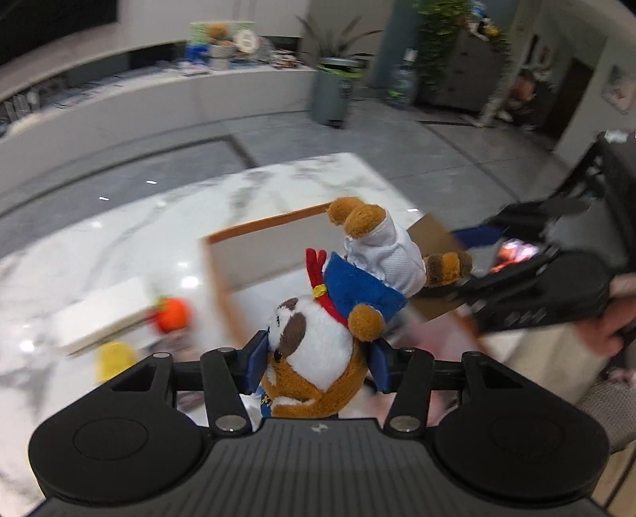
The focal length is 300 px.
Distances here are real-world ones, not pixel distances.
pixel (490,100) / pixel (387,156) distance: 248 centimetres
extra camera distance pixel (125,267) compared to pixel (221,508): 36 centimetres
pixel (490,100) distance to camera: 279 centimetres
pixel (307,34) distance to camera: 160 centimetres
